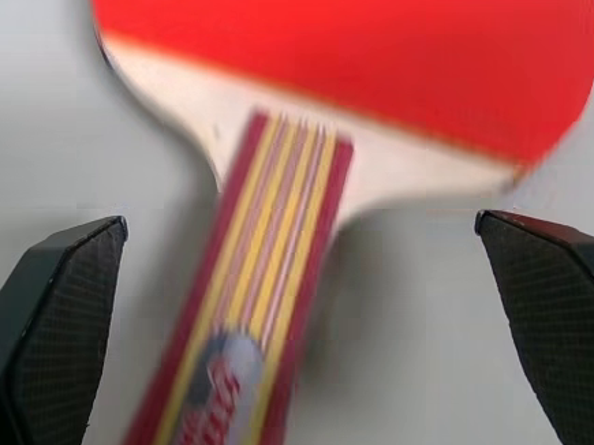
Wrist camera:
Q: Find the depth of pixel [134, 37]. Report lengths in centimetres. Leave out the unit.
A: 13.1
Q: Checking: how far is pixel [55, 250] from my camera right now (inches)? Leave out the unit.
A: 2.9
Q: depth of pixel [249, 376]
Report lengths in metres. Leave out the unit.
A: 0.102
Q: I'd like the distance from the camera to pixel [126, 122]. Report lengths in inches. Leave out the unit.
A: 5.6
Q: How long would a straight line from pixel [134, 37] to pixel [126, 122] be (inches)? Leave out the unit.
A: 0.9
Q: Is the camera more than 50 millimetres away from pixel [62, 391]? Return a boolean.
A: true
